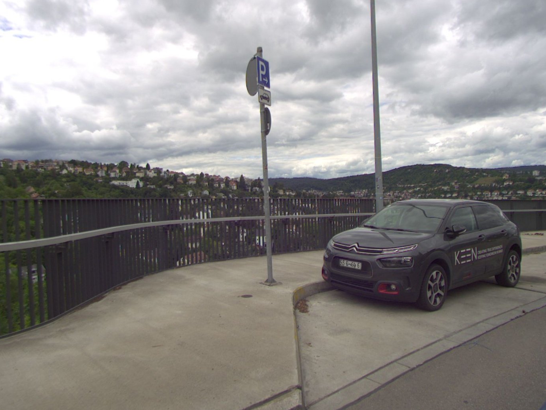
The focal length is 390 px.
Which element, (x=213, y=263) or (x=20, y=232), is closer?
(x=20, y=232)

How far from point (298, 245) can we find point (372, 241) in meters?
4.28

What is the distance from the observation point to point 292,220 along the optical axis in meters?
9.75

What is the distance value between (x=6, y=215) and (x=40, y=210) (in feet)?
1.16

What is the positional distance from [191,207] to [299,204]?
9.99 ft

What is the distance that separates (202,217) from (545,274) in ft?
23.2

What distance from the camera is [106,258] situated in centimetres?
558

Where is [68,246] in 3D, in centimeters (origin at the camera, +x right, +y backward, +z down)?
(-239, -448, 47)

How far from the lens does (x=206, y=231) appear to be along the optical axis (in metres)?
8.20

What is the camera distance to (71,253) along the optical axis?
461 centimetres

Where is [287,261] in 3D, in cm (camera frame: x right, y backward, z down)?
(30, -814, 111)

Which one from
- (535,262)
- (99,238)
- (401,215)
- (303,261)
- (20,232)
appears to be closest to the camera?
(20,232)

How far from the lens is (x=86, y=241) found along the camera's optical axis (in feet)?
16.2

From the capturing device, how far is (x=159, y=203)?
704 cm

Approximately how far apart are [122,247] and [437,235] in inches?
186

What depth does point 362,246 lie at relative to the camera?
18.5 ft

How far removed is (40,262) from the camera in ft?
13.3

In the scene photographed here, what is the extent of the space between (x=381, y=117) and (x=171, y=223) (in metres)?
7.92

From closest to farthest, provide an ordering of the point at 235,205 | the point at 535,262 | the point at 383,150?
the point at 235,205 → the point at 535,262 → the point at 383,150

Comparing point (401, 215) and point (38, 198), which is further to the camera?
point (401, 215)

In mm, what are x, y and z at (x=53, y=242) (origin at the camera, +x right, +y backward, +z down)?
(-2293, -3982, 376)

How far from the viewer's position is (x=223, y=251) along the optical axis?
331 inches

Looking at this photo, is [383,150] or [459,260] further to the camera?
[383,150]
